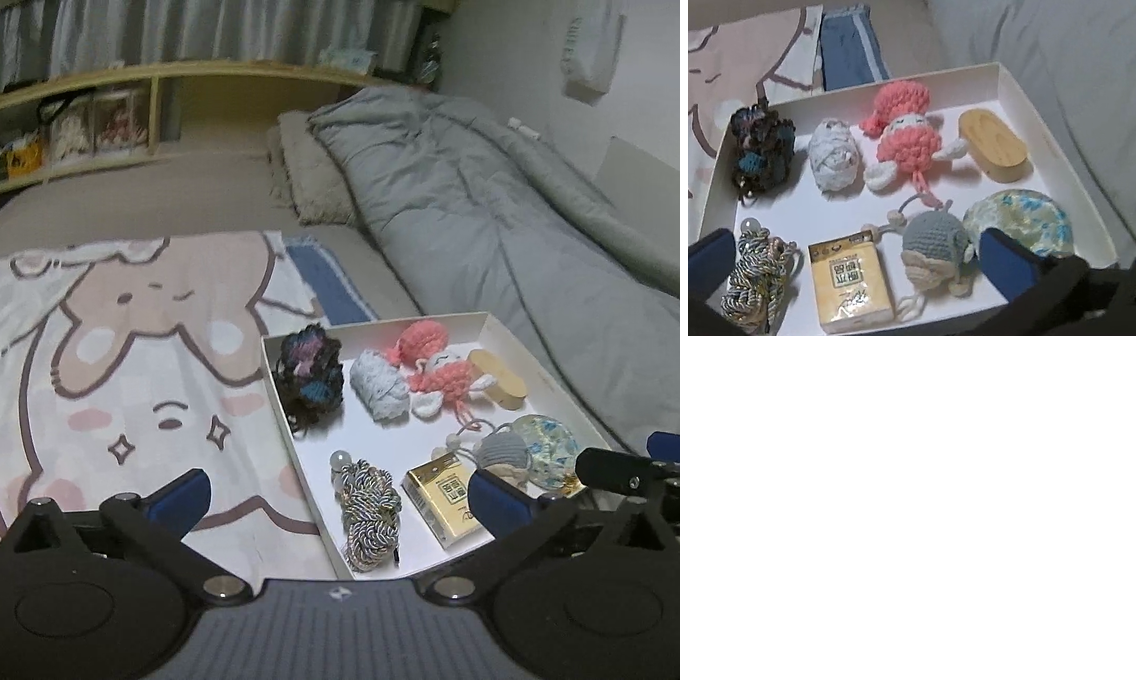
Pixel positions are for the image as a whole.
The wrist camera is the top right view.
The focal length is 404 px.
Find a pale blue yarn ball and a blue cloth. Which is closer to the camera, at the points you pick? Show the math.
Pale blue yarn ball: pixel (834, 160), depth ≈ 36.6 cm
Blue cloth: pixel (850, 47), depth ≈ 58.7 cm
Comparison: 36.6 < 58.7
Closer to the camera: pale blue yarn ball
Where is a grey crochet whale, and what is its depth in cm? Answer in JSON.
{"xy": [934, 246], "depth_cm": 27.4}
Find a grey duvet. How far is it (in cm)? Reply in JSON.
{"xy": [1096, 1], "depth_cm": 34.8}
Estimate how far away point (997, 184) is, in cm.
36.1
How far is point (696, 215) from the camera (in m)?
0.383
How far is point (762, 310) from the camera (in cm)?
28.0
